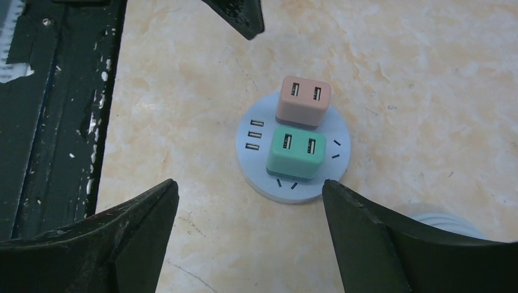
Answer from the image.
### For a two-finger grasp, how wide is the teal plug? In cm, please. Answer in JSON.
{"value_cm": 3.9}

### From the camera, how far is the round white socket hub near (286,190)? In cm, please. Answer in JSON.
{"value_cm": 23.4}

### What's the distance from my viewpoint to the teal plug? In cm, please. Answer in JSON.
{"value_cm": 19.3}

